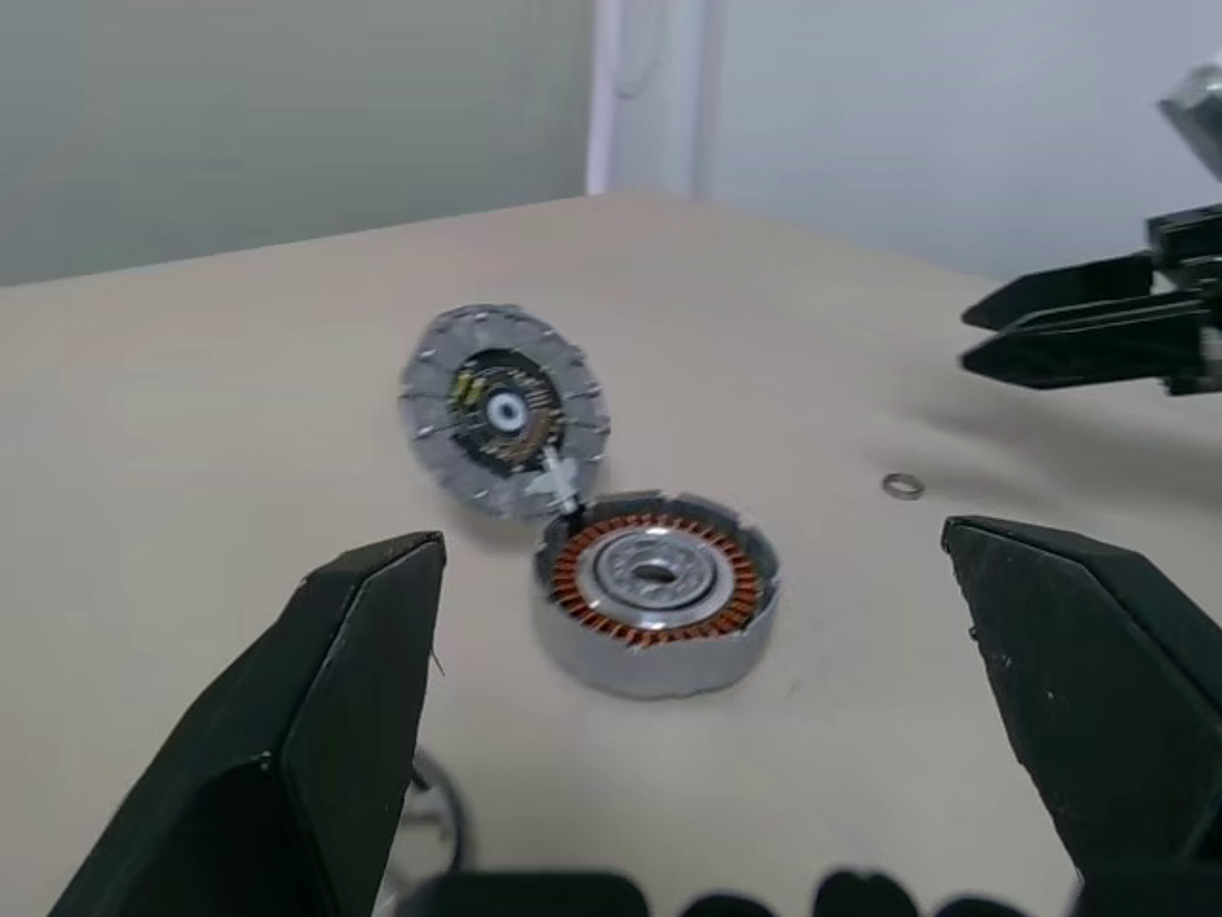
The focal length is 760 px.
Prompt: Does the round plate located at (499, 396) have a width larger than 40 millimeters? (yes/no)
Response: yes

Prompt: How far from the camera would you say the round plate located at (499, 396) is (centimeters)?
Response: In camera coordinates, the round plate located at (499, 396) has a depth of 28.5 centimeters.

